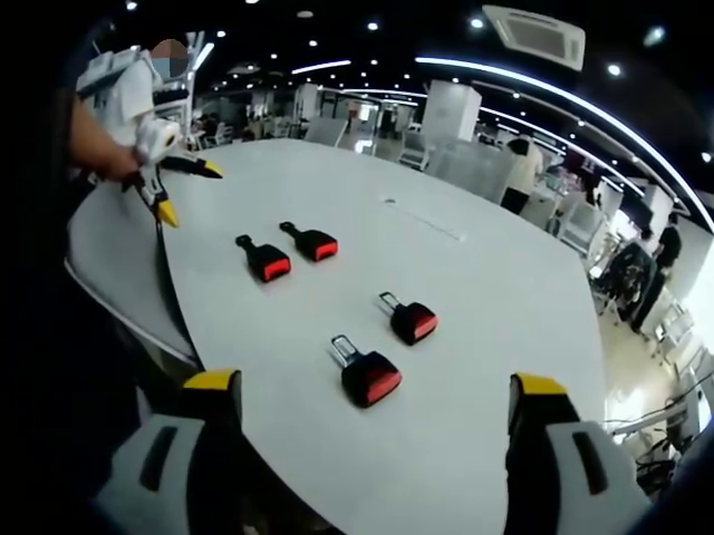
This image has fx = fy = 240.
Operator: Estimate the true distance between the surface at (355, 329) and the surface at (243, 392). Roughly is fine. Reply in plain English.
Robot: A string stretched from the surface at (355, 329) to the surface at (243, 392) would measure 0.16 m.
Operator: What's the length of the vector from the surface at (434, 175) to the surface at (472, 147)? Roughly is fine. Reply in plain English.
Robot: The direct distance between the surface at (434, 175) and the surface at (472, 147) works out to 0.27 m.
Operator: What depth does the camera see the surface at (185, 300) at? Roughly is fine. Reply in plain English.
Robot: From the lens, the surface at (185, 300) is about 0.27 m away.
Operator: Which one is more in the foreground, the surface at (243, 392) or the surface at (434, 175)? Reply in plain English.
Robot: When the surface at (243, 392) and the surface at (434, 175) are compared by distance to the camera, the closer is the surface at (243, 392).
